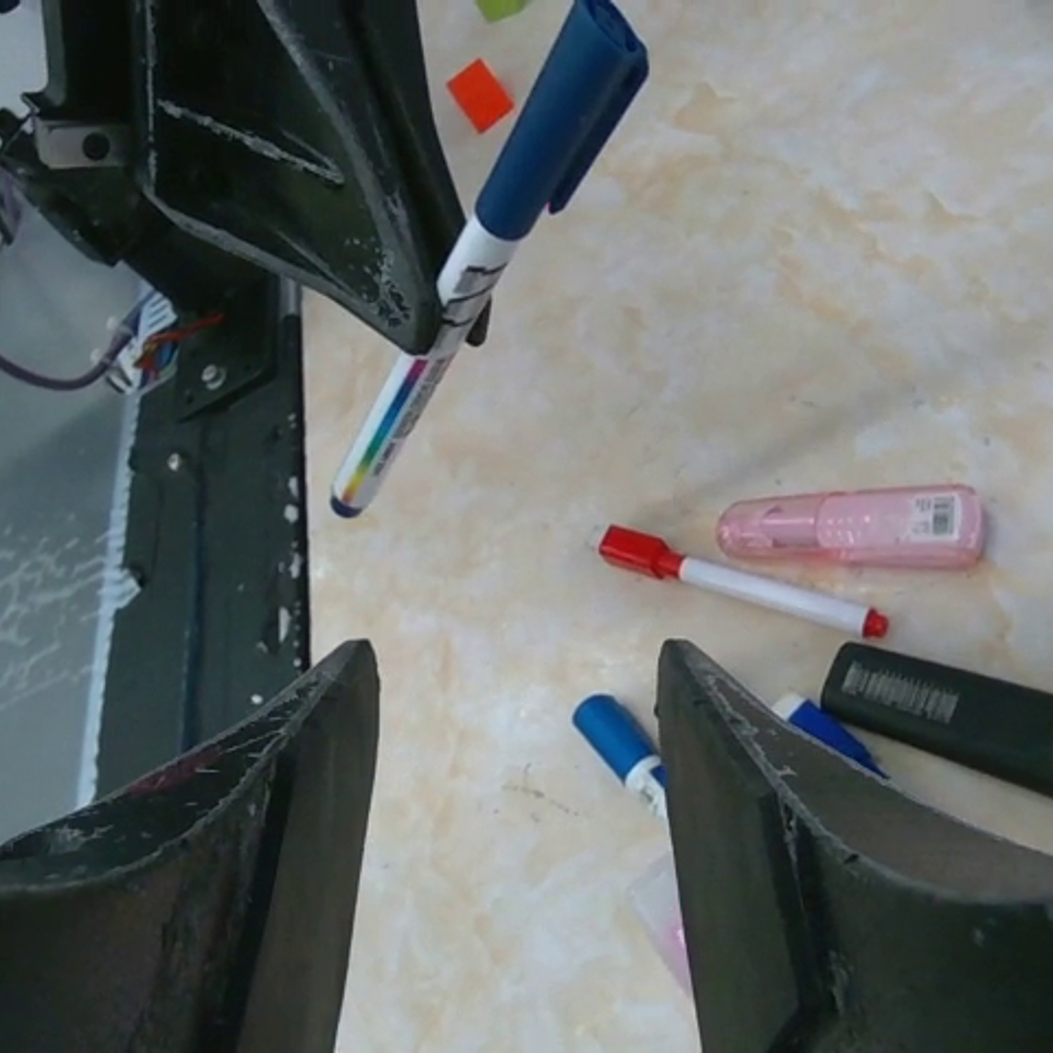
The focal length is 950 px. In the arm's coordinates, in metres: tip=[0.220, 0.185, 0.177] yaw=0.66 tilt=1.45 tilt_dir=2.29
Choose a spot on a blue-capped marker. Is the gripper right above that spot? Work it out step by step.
Blue-capped marker: at (624, 746)
Going straight down, the gripper lands at: (784, 880)
Error right in the picture ~ -0.044 m
Error up in the picture ~ 0.043 m
Picture right, in the arm's axes = (cos(yaw), sin(yaw)) = (cos(0.66), sin(0.66)) = (0.790, 0.613)
Picture up, in the arm's axes = (-sin(yaw), cos(yaw)) = (-0.613, 0.790)
Move = error right * picture right + error up * picture up = -0.044 * (0.790, 0.613) + 0.043 * (-0.613, 0.790) = (-0.061, 0.007) m
Goal = tip + move = (0.220, 0.185) + (-0.061, 0.007) = (0.159, 0.192) m
Length of the move = sqrt((-0.061)**2 + 0.007**2) = 0.061 m
Lined up (within 0.02 m)? 0.061 >= 0.02, so no
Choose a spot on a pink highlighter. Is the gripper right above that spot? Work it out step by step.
Pink highlighter: at (909, 525)
Going straight down, the gripper lands at: (784, 880)
Error right in the picture ~ 0.056 m
Error up in the picture ~ 0.097 m
Picture right, in the arm's axes = (cos(yaw), sin(yaw)) = (cos(0.66), sin(0.66)) = (0.790, 0.613)
Picture up, in the arm's axes = (-sin(yaw), cos(yaw)) = (-0.613, 0.790)
Move = error right * picture right + error up * picture up = 0.056 * (0.790, 0.613) + 0.097 * (-0.613, 0.790) = (-0.015, 0.111) m
Goal = tip + move = (0.220, 0.185) + (-0.015, 0.111) = (0.205, 0.296) m
Length of the move = sqrt((-0.015)**2 + 0.111**2) = 0.112 m
Lined up (within 0.02 m)? 0.112 >= 0.02, so no
